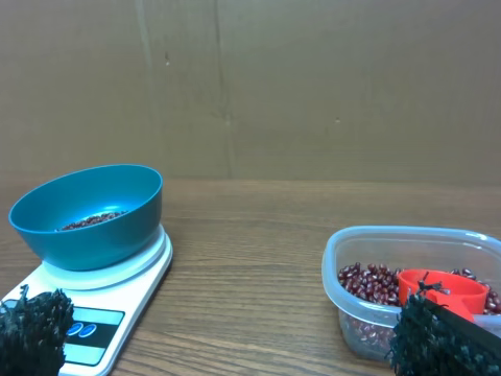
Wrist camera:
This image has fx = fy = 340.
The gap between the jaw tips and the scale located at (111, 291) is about 29.8 centimeters.
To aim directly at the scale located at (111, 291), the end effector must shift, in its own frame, down.
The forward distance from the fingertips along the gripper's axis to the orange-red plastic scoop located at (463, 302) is 12.0 centimeters.
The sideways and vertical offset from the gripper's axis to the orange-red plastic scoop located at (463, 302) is 16.7 centimeters to the right and 11.0 centimeters down.
